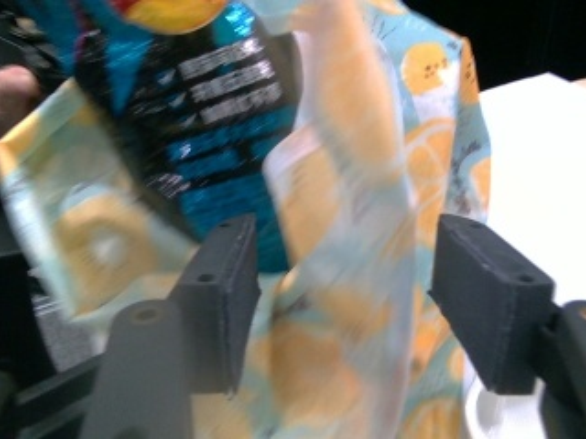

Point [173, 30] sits 5.3 inches from the camera.
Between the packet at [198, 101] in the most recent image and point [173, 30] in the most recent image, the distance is 0.9 inches.
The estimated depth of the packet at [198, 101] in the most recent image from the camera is 5.6 inches.
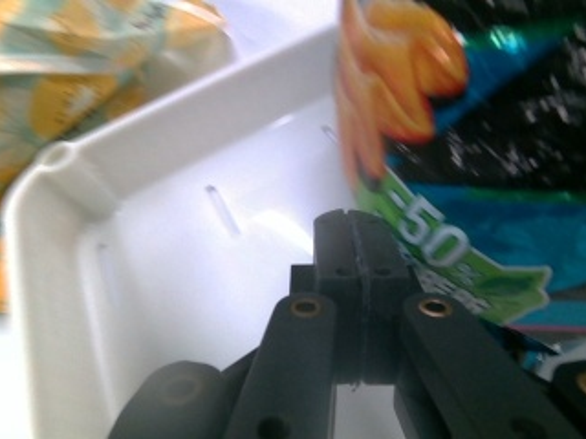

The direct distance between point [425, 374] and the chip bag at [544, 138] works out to 1.7 inches.
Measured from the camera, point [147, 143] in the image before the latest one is 5.8 inches away.
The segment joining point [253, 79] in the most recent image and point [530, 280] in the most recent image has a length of 5.9 inches.
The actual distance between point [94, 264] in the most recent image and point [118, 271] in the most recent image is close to 0.6 inches.
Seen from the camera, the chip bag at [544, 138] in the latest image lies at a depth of 2.4 inches.
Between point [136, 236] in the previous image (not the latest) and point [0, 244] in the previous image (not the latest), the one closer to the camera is point [136, 236] in the previous image (not the latest).
